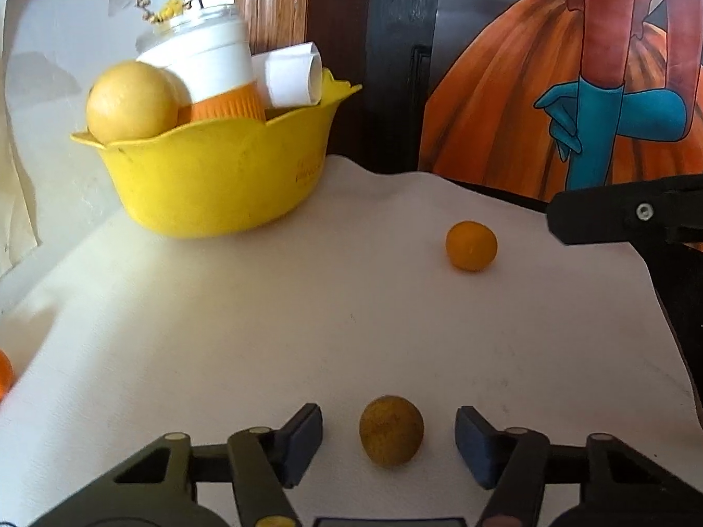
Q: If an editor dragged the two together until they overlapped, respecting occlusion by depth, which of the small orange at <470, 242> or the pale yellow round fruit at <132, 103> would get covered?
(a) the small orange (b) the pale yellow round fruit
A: a
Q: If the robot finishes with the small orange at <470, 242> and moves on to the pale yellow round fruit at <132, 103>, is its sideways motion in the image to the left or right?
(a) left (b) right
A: a
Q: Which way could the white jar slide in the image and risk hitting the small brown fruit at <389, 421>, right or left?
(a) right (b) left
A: a
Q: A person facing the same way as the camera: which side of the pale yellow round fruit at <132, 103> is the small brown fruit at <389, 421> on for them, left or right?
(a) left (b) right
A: b
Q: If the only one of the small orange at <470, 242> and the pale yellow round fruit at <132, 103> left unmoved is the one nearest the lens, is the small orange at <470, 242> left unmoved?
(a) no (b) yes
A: a
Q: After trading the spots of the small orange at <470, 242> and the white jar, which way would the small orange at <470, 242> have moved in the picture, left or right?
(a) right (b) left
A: b
